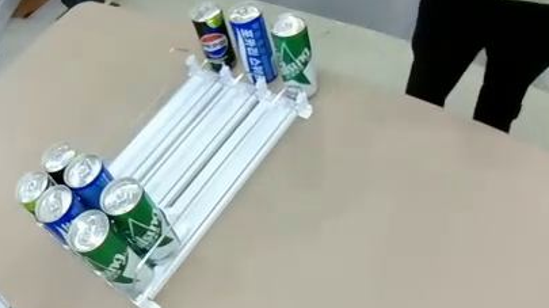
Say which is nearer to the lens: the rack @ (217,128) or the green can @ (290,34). the green can
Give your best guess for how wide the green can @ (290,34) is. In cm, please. 5 cm
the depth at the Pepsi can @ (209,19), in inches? 30 in
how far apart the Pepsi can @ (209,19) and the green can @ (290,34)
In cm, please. 16 cm
